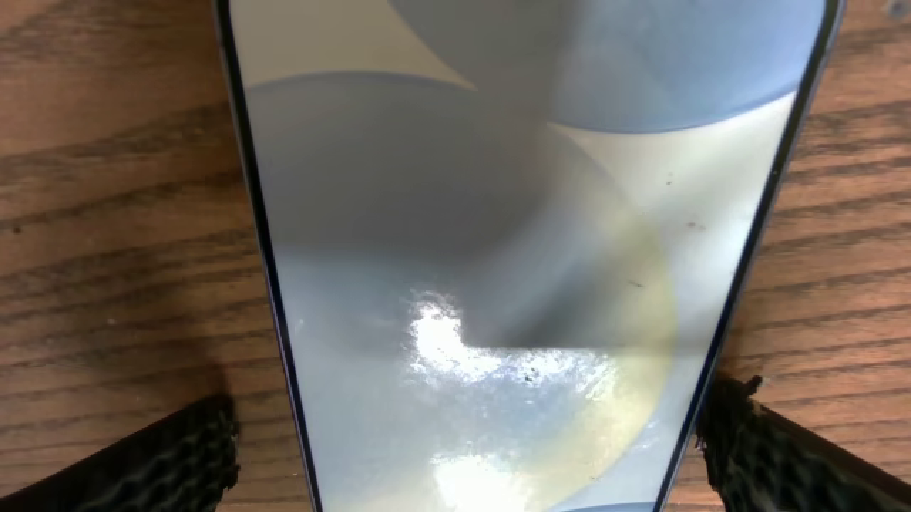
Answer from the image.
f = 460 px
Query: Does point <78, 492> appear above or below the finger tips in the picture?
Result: In the picture, point <78, 492> is below the finger tips.
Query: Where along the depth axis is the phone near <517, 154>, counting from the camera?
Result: I'd estimate 0.066m.
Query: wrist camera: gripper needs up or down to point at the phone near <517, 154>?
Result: Go up.
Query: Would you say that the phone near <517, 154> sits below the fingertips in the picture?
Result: No.
